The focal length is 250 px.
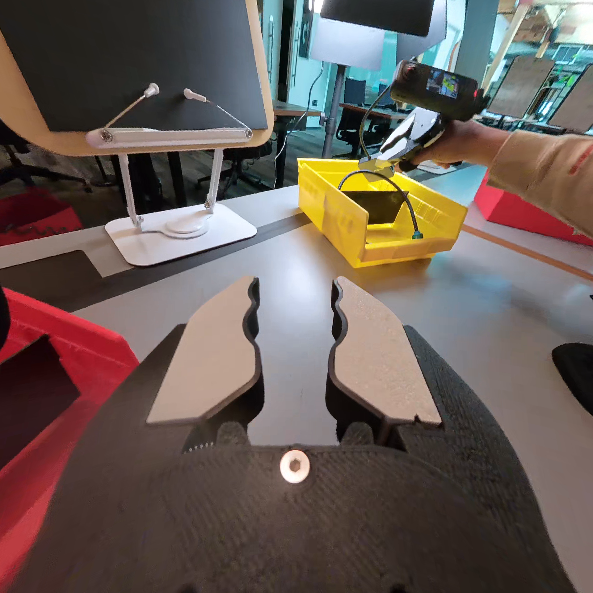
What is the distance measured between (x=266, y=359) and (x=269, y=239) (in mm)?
265

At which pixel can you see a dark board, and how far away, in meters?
(135, 64), 0.286 meters

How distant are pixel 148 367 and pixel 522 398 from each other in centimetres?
37.0

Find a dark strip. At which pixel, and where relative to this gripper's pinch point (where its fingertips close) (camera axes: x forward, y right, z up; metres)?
(191, 263), offset (0.242, -0.162, 0.041)

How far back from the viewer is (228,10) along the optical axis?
343 millimetres

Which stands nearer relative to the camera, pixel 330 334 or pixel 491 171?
pixel 330 334

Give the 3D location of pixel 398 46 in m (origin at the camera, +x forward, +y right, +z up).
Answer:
(0.566, 0.231, 0.568)

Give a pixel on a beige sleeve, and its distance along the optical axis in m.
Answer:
(545,179), 0.325 m

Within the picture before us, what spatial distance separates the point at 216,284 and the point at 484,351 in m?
0.373

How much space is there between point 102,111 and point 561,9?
743.1 cm

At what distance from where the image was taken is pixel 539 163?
32.3 centimetres

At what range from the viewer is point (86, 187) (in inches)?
80.53

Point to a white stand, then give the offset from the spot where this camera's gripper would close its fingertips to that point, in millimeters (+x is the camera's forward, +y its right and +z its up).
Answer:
(179, 234), offset (285, -201, 98)

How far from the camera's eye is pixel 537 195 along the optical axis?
0.339m

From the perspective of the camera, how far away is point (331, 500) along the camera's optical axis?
0.149 ft

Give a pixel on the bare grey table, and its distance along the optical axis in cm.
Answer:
(449,314), 37.2 cm

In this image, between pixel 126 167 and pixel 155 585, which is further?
pixel 126 167

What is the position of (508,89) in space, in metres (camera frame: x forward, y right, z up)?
(1.783, 1.519, 1.484)

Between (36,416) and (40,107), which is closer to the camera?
(36,416)

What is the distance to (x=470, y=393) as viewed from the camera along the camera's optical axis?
0.228 ft

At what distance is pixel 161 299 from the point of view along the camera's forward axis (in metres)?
0.323

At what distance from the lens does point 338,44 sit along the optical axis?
23.31 inches
